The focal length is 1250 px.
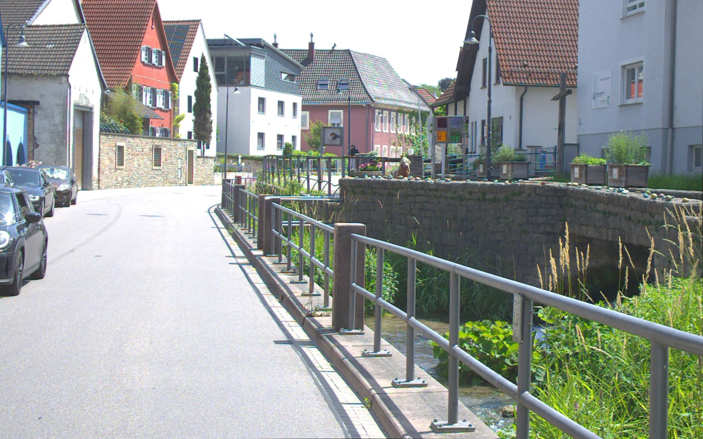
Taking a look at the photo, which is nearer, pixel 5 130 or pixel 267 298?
pixel 267 298

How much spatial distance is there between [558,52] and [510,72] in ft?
11.0

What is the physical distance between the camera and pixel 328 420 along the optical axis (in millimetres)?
8589

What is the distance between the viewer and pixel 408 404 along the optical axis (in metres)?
8.76

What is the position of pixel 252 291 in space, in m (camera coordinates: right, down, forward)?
(-1.44, 1.13, 18.58)

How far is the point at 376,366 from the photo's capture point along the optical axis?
34.6 feet

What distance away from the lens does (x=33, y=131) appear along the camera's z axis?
57.0 m

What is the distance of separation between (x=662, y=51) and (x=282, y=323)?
24.8 metres

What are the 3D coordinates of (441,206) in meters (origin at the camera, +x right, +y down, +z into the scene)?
(1.60, -0.15, 21.71)

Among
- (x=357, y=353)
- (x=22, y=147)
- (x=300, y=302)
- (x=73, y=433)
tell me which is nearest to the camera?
(x=73, y=433)

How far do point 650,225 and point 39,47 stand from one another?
48581 millimetres

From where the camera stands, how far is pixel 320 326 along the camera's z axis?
13893mm

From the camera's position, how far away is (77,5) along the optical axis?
66940 millimetres

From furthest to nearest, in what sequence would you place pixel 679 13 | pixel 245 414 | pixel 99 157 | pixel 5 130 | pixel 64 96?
pixel 99 157, pixel 64 96, pixel 5 130, pixel 679 13, pixel 245 414

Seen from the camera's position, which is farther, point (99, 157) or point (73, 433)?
point (99, 157)

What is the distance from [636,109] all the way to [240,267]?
19988mm

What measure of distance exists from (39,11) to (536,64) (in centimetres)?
2719

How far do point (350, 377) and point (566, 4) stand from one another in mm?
44244

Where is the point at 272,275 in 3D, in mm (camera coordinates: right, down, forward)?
(-1296, 1021, 21227)

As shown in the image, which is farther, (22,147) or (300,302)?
(22,147)

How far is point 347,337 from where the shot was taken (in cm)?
1257

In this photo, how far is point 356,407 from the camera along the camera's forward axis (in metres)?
9.17

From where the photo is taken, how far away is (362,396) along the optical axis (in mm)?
9640
